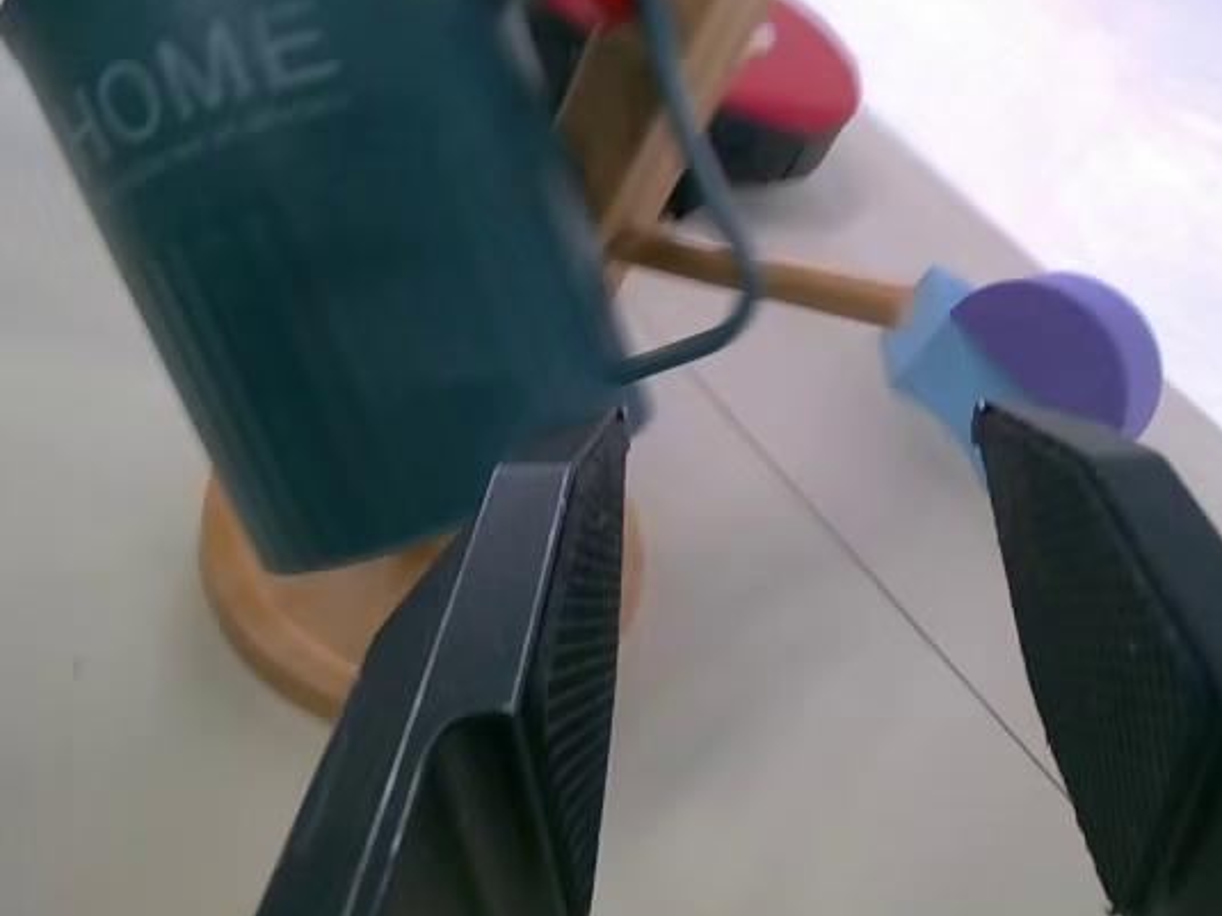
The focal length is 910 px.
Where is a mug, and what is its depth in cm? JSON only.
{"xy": [286, 78], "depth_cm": 13.2}
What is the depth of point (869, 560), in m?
0.365
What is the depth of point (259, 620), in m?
0.227
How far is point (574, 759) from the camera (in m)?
0.068
